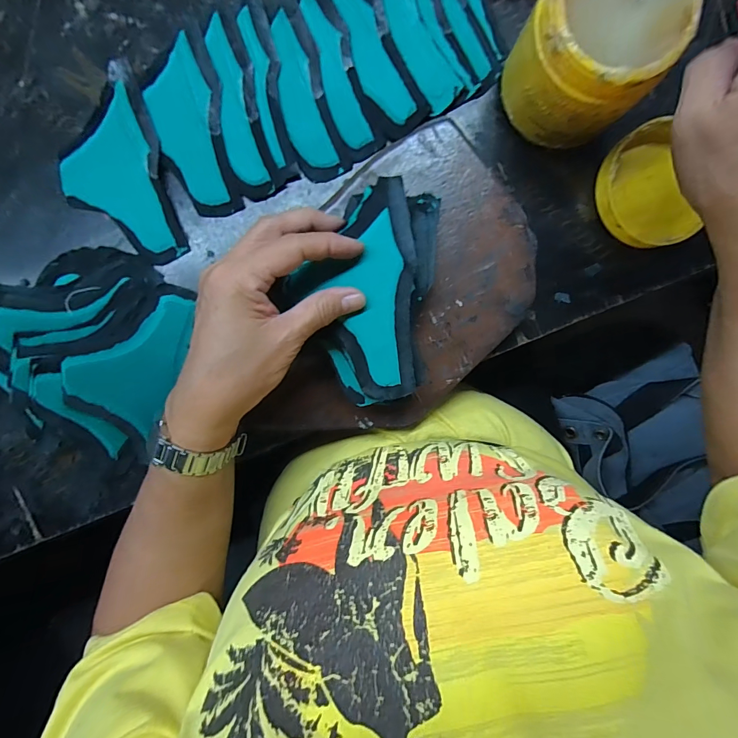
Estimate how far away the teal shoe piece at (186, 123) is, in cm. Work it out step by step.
Opposite edges: (177, 38), (240, 206)
Real size ≈ 13.8 cm
Apparent size = √((240 − 177)² + (206 − 38)²) = 179 px
Focal length ≈ 380 px
Distance from the camera = focal length × real size ÷ apparent size = 380 × 13.8 ÷ 179 = 29.3 cm
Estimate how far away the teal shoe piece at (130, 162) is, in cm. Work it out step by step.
Opposite edges: (111, 63), (169, 261)
Real size ≈ 16.0 cm
Apparent size = √((169 − 111)² + (261 − 63)²) = 206 px
Distance from the camera = focal length × real size ÷ apparent size = 380 × 16.0 ÷ 206 = 29.5 cm
